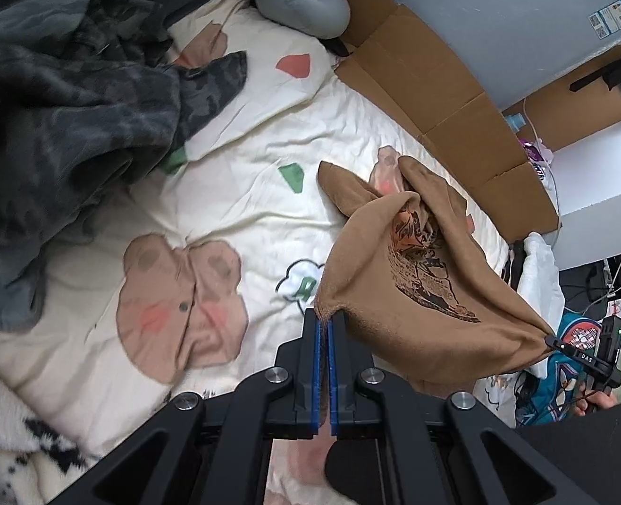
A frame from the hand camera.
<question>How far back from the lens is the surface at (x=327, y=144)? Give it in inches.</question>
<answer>19.2</answer>
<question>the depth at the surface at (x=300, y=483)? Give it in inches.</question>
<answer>12.7</answer>
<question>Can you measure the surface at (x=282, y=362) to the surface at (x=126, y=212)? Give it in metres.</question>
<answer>0.321</answer>
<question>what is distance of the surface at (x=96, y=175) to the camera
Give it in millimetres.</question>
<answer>188</answer>
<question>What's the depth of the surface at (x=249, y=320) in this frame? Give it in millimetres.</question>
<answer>352</answer>
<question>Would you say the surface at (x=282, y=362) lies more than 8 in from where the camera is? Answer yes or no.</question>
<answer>No</answer>
